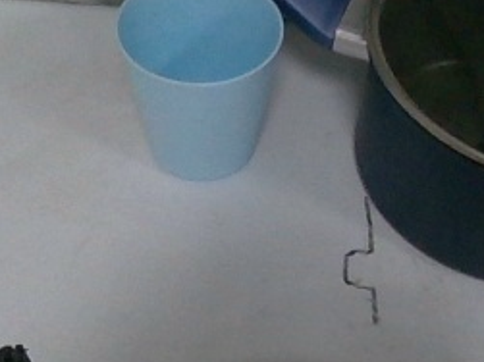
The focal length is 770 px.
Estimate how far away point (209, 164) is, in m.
0.392
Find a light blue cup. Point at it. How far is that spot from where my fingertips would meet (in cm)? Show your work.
Where the fingertips would meet: pixel (328, 354), depth ≈ 10.2 cm
Light blue cup: pixel (199, 35), depth ≈ 39.4 cm
Ahead = object depth − fingertip depth = 39.4 − 10.2 = 29.2 cm
Right of the fingertips ≈ -4.0 cm
Down from the fingertips ≈ -10.2 cm
Straight-line distance = √(ahead² + right² + down²) = √(29.2² + (-4.0)² + (-10.2)²) = 31.2 cm
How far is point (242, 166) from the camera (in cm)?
41.1
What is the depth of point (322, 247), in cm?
38.5
